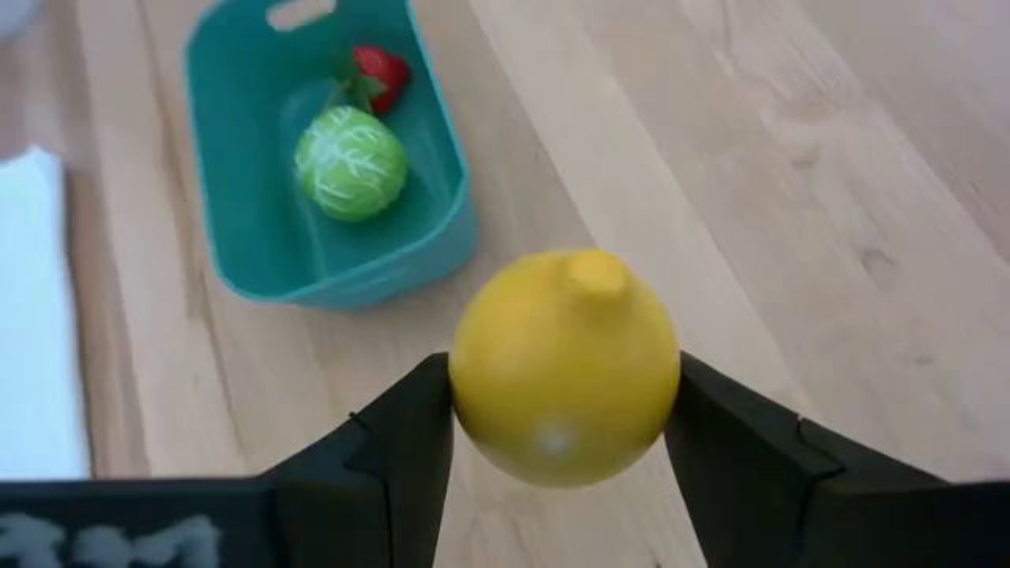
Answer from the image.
Which of the light green round cabbage or the red strawberry at (384, 68) would throw a shadow covering more area if both stood equally far from a single light? the light green round cabbage
Suppose the image is cut down the middle and the two halves trade places. Would the light green round cabbage then sit in the right-hand half? yes
Which side should I shove the teal tub at (303, 259) from, left or right, so it slides out of the frame across the more distant side edge? left
If the yellow fruit at (565, 352) were moved slightly rightward in the frame, would it get farther from the light green round cabbage in the image? yes
Does nudging the yellow fruit at (565, 352) on its left side, as the camera sees it, move it closer or farther, relative to the red strawberry at (384, 68)? farther
